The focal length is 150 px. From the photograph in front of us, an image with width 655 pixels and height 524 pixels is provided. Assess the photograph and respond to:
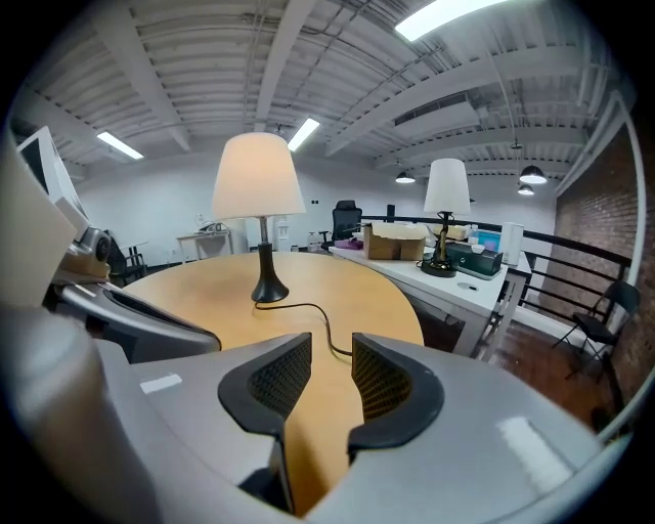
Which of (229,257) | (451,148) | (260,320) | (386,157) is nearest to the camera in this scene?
(260,320)

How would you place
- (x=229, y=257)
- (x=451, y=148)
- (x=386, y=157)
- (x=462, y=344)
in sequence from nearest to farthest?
(x=462, y=344)
(x=229, y=257)
(x=451, y=148)
(x=386, y=157)

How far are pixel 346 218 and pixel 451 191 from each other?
7.305 feet

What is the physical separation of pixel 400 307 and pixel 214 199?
1.481ft

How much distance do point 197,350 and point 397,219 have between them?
120.33 inches

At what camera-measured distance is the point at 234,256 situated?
81.2 centimetres

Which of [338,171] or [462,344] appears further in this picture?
[338,171]

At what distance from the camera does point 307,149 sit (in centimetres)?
372.4

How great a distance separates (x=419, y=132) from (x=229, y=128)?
3.854 metres

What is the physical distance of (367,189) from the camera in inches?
190.13

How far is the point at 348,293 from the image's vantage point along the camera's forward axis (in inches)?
15.66

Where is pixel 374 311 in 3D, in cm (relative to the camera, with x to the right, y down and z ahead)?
(9.9, 11.8, 31.5)

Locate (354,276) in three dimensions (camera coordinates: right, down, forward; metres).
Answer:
(0.089, 0.067, 0.513)

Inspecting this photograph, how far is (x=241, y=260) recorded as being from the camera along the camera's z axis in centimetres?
72.3

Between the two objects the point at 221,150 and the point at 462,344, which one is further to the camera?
the point at 221,150

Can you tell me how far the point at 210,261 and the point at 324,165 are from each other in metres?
4.338

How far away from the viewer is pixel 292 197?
0.281 meters

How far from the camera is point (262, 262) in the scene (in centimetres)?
35.2

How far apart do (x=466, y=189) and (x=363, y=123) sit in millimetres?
3154

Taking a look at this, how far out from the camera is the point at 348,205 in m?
2.507

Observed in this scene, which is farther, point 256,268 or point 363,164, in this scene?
point 363,164

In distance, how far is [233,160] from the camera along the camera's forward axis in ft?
0.762

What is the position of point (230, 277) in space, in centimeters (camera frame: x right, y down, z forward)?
(-34.5, 7.3, 48.9)
